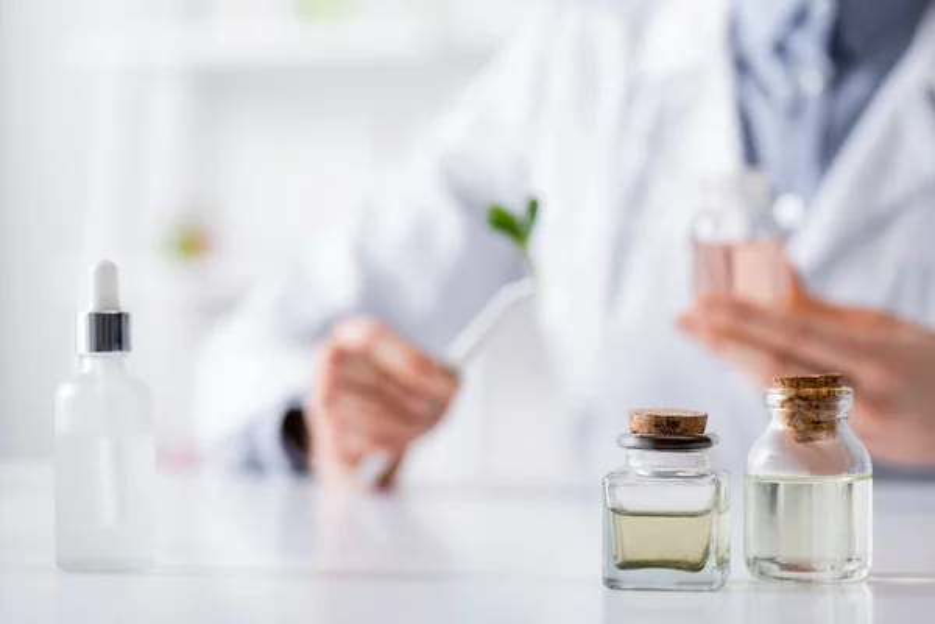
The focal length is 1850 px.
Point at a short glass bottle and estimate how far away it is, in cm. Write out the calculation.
Location: (809, 487)
Opposite edges: (809, 376), (809, 581)
Span in the image = 581 - 376 = 205 px
Physical span ~ 6.5 cm
Distance = focal length * physical span / span in the image = 1850 * 6.5 / 205 = 58.7 cm
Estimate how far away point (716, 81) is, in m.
1.163
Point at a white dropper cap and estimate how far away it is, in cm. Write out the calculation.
Location: (103, 314)
Opposite edges: (103, 261), (103, 351)
Span in the image = 351 - 261 = 90 px
Physical span ~ 3.0 cm
Distance = focal length * physical span / span in the image = 1850 * 3.0 / 90 = 61.7 cm
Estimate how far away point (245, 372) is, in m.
1.166
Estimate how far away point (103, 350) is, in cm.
62.1
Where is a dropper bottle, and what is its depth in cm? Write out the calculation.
Location: (102, 445)
Opposite edges: (102, 261), (105, 570)
Span in the image = sqrt((105 - 102)**2 + (570 - 261)**2) = 309 px
Physical span ~ 10.5 cm
Distance = focal length * physical span / span in the image = 1850 * 10.5 / 309 = 62.9 cm
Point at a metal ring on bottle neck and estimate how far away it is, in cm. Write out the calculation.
Location: (667, 442)
Opposite edges: (617, 442), (717, 442)
Span in the image = 717 - 617 = 100 px
Physical span ~ 3.1 cm
Distance = focal length * physical span / span in the image = 1850 * 3.1 / 100 = 57.4 cm
